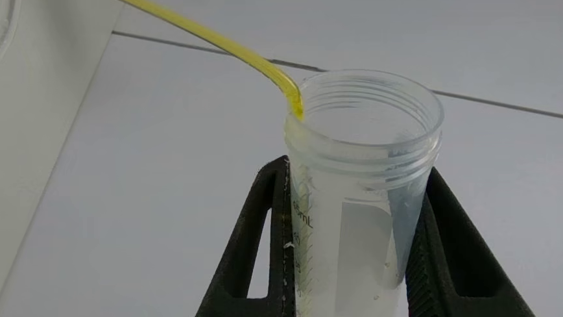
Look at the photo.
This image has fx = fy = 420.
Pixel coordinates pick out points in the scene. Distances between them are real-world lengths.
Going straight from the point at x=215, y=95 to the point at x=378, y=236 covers 284 millimeters.
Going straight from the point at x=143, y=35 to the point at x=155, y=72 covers 45 millimeters.
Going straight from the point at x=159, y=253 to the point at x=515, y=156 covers 320 millimeters.
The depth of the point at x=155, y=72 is 397 millimeters.
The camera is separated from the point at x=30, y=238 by 323 millimeters.
